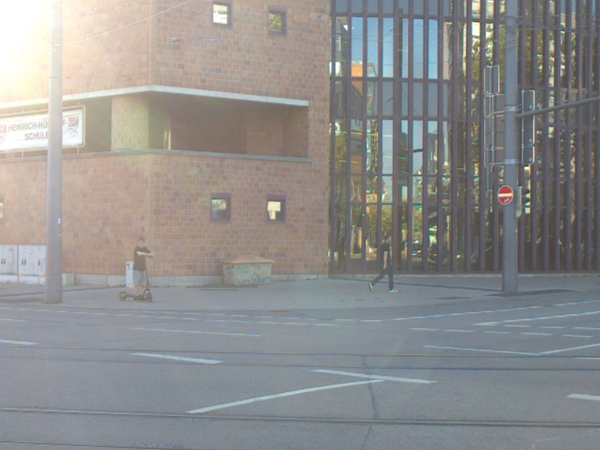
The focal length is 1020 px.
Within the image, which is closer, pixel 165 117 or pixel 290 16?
pixel 290 16

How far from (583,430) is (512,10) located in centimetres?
2732

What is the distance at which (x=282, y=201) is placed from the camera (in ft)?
125

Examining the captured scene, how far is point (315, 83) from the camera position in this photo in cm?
3895

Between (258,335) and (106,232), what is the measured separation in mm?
20399

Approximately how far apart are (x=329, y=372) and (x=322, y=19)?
28.9 m

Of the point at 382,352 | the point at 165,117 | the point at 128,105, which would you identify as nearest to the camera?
the point at 382,352

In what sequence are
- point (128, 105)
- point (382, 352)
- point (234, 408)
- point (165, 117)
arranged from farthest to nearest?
1. point (165, 117)
2. point (128, 105)
3. point (382, 352)
4. point (234, 408)

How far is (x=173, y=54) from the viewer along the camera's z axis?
35263mm

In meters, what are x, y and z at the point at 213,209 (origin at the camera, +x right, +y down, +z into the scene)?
(-3.10, -0.52, 36.27)

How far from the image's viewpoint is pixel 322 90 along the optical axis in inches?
1540

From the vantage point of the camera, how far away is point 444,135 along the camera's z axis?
45.1 metres

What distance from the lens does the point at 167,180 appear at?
3508 cm

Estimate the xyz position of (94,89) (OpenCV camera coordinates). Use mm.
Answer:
(-7368, -4644, 36376)

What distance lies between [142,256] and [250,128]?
12.7 meters

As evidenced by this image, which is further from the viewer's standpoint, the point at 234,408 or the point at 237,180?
the point at 237,180

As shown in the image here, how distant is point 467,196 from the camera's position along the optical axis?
4089 centimetres

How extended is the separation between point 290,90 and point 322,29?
110 inches

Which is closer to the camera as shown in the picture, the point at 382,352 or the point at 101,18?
the point at 382,352

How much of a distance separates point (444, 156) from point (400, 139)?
243 cm

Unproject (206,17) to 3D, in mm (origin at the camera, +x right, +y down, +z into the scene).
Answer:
(-3290, -6964, 36050)

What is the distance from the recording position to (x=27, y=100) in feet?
127

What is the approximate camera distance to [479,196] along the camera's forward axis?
4108 centimetres
